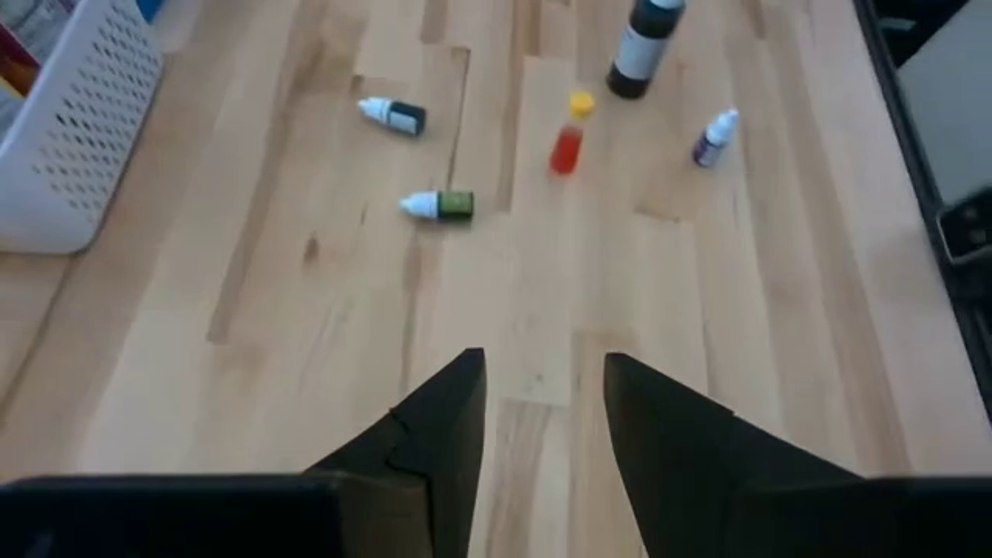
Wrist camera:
Of the gripper's right or left sides in the wrist camera view, which one lacks the small white-capped bottle at x=397, y=115?
=> Right.
If the white cap at x=721, y=129 started tipping sideways toward the small white-capped bottle at x=397, y=115, which side of the white cap at x=721, y=129, right or left as the camera sees it, would need a brace?
=> Left.
If this photo were flipped vertically, which side would the white cap at x=721, y=129 be on, right or left?
=> Right.
